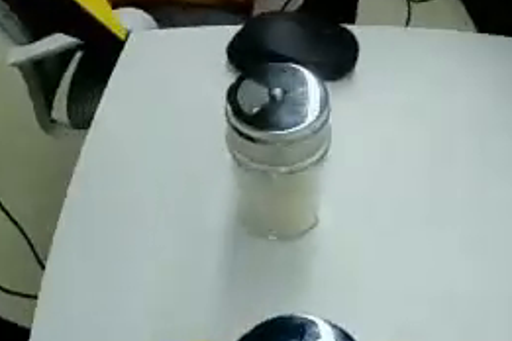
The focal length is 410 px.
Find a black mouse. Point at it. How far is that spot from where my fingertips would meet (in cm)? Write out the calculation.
Where the fingertips would meet: pixel (329, 334), depth ≈ 12.8 cm
Black mouse: pixel (307, 40), depth ≈ 30.2 cm
Forward = object depth - fingertip depth = 30.2 - 12.8 = 17.4 cm
Right of the fingertips ≈ -0.2 cm
Down from the fingertips ≈ -15.0 cm
Distance = sqrt(forward^2 + right^2 + down^2) = sqrt(17.4^2 + (-0.2)^2 + (-15.0)^2) = 23.0 cm
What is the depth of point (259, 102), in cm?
16.7
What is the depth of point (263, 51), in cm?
29.7
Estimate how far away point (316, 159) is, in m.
0.18
